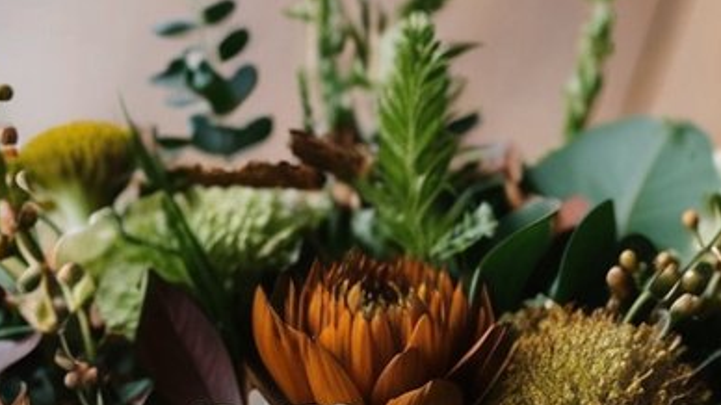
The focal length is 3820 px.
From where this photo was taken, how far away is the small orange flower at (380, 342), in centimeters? about 85.2 centimeters
